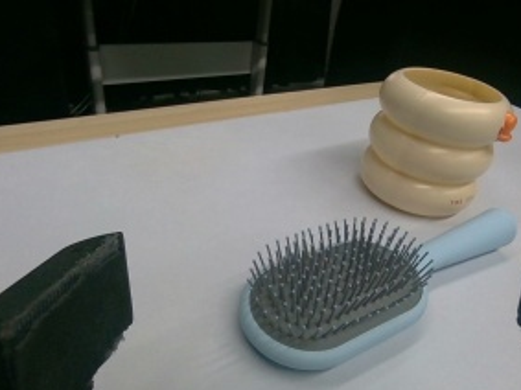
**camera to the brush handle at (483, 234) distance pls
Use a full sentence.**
Measured from the camera, the brush handle at (483, 234) is 29 cm away.

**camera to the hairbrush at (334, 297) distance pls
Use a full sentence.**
Measured from the camera, the hairbrush at (334, 297) is 21 cm away.

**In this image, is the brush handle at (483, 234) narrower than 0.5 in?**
no

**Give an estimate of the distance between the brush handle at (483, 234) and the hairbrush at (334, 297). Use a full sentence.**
The hairbrush at (334, 297) lies at a distance from the brush handle at (483, 234) of about 15 cm.

